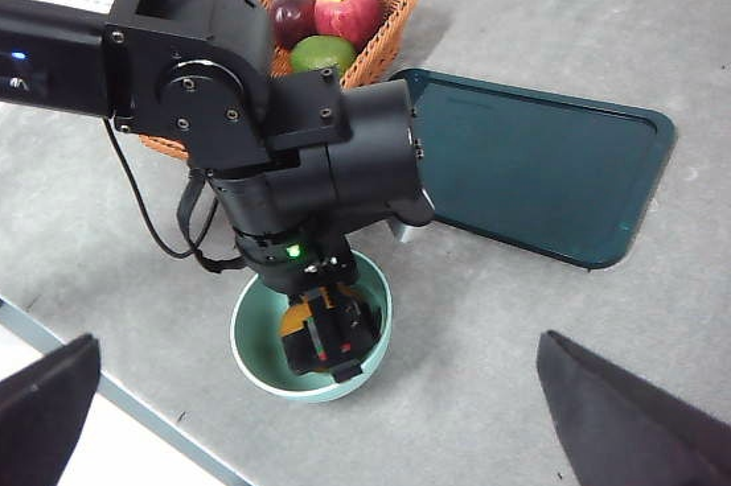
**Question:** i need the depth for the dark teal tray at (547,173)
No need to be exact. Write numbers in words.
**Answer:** fifty centimetres

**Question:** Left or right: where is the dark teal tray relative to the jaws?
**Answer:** right

